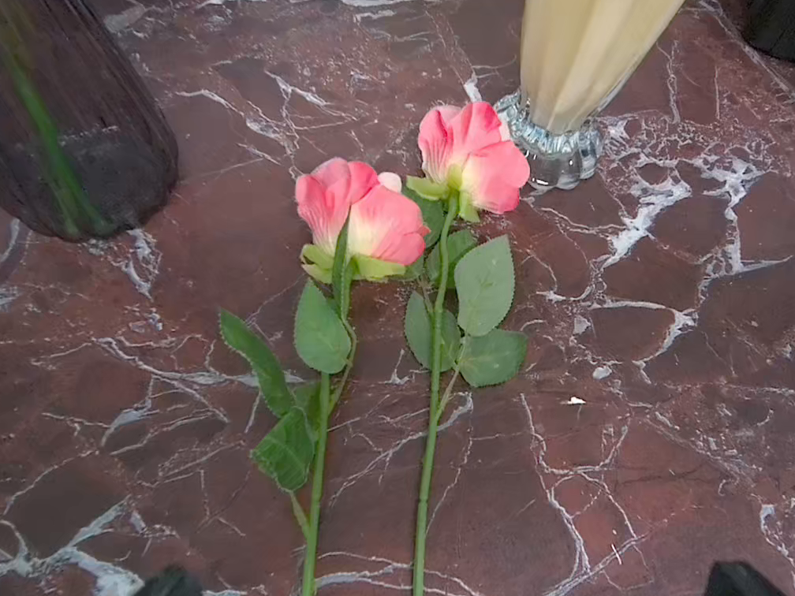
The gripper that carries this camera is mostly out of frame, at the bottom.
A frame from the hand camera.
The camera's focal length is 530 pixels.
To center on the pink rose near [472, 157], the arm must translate right.
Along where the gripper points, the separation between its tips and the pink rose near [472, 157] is 11.0 inches.
